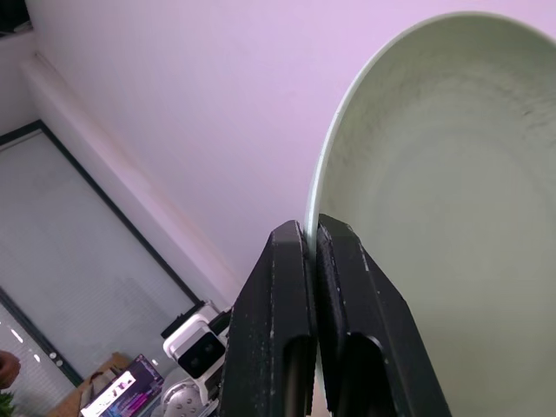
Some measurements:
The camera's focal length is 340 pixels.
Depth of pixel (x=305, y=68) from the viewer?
767 mm
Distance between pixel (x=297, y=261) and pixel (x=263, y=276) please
8 mm
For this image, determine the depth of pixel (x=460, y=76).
140 mm
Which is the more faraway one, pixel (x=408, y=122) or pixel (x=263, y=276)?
pixel (x=408, y=122)
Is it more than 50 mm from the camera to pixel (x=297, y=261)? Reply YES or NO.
YES
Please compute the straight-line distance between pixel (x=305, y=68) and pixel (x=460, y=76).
679 mm
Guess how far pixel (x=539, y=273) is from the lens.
147 mm
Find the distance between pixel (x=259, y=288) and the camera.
69 mm
